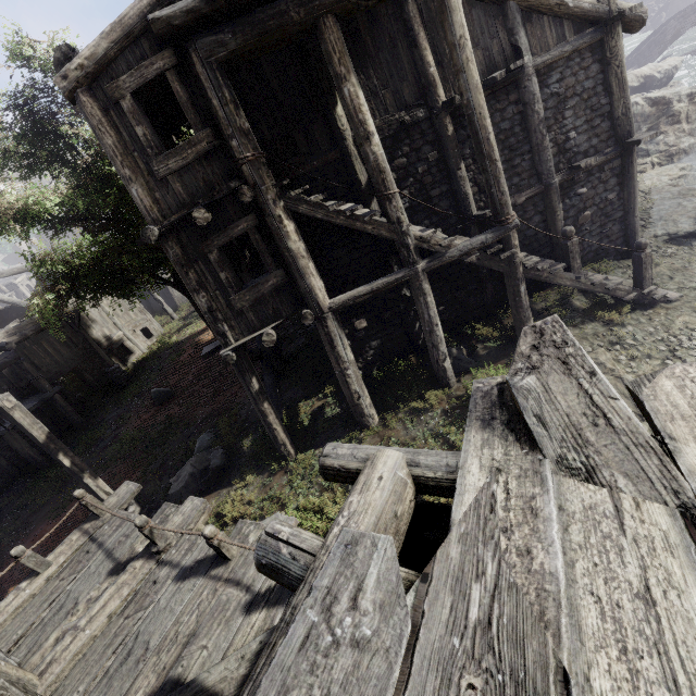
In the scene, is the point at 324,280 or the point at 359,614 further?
the point at 324,280

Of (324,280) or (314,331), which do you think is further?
(314,331)

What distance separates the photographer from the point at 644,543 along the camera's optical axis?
1.41 metres

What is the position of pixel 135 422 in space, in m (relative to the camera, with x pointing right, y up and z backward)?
(-9.53, -3.34, -15.60)

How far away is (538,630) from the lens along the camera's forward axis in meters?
1.24

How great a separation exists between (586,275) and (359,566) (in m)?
9.50

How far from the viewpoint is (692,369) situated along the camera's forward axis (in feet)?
7.50

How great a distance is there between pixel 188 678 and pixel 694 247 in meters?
16.5

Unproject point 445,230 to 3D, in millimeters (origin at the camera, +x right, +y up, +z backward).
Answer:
(2782, 3372, -9945)

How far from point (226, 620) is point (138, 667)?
3.88 ft

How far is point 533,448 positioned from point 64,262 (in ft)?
44.4

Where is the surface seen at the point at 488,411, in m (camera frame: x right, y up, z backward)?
(1.01, -0.46, -2.50)

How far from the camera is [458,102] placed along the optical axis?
8703 mm

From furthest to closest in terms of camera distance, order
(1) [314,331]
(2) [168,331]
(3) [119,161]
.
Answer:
(2) [168,331] → (1) [314,331] → (3) [119,161]

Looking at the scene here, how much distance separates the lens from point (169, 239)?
22.8ft

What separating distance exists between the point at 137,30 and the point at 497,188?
23.5ft

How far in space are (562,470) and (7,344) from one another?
68.6 ft

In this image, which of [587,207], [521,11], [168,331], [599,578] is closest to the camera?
[599,578]

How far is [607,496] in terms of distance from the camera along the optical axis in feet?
5.40

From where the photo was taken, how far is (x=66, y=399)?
61.6ft

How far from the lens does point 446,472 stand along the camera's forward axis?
2.18m

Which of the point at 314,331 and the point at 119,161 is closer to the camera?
the point at 119,161

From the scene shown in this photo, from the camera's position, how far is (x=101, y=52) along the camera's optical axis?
5746 millimetres
